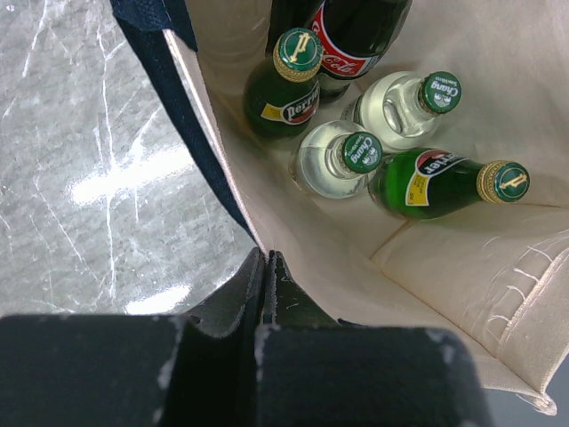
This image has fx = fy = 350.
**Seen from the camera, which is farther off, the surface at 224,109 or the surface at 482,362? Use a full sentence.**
Given the surface at 224,109 and the surface at 482,362, the farther one from the lens is the surface at 224,109.

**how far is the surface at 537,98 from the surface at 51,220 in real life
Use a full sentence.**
The real-world distance between the surface at 51,220 and the surface at 537,98 is approximately 17.4 inches.

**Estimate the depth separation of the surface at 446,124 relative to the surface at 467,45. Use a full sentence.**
Compared with the surface at 467,45, the surface at 446,124 is farther from the lens by 2.7 inches.

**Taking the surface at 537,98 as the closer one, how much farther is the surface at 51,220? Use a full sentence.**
The distance from the camera to the surface at 51,220 exceeds that to the surface at 537,98 by 5.9 inches.

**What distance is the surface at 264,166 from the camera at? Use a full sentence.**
The surface at 264,166 sits 13.3 inches from the camera.

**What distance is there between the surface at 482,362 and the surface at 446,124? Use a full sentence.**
In the real scene, the surface at 482,362 and the surface at 446,124 are separated by 8.7 inches, point to point.

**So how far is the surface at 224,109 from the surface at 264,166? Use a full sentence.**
The surface at 224,109 and the surface at 264,166 are 2.7 inches apart.

